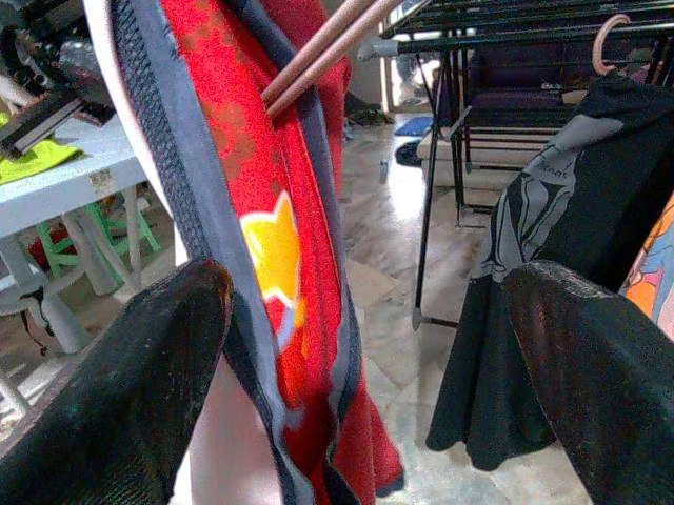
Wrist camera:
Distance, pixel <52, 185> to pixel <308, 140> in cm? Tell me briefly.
From pixel <52, 185> to pixel <308, 140> it is 58.2 cm.
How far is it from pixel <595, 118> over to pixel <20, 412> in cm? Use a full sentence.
In the real scene, pixel <595, 118> and pixel <20, 412> are separated by 112.9 cm, point to point.
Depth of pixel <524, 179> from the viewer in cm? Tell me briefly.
The photo places pixel <524, 179> at a depth of 52.8 cm.
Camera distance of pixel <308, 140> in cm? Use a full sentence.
Relative to the camera, pixel <308, 140> sits at a depth of 13.0 cm.
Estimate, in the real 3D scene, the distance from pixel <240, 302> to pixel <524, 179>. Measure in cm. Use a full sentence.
Taking depth into account, pixel <240, 302> and pixel <524, 179> are 50.1 cm apart.
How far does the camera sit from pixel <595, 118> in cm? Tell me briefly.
Pixel <595, 118> appears at a camera distance of 51.3 cm.
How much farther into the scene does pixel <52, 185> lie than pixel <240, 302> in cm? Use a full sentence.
Pixel <52, 185> is more remote from the camera than pixel <240, 302> by 45.5 cm.
